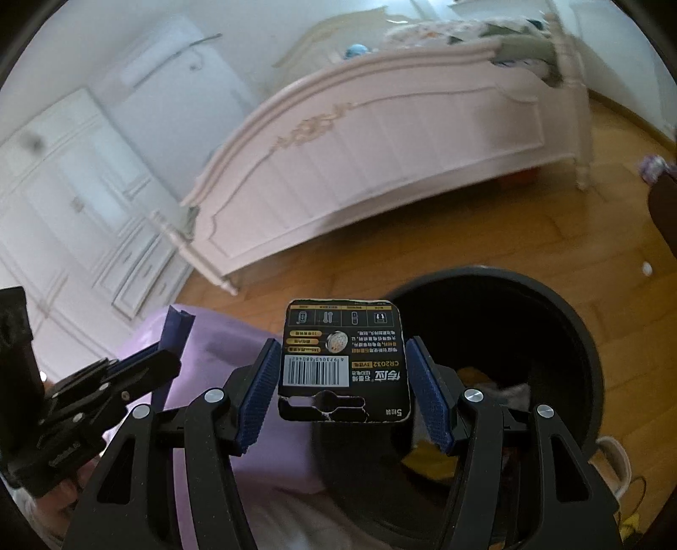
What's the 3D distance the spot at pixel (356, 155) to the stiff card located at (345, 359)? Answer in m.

I'd say 0.846 metres.

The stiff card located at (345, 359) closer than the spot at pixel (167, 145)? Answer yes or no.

Yes

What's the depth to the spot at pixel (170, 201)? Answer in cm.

It's roughly 230.5 centimetres from the lens.

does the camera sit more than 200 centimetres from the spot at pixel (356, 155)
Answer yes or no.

No

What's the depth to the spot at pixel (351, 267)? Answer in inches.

That's 43.8 inches.

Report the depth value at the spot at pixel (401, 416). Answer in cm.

The depth is 10.4 centimetres.

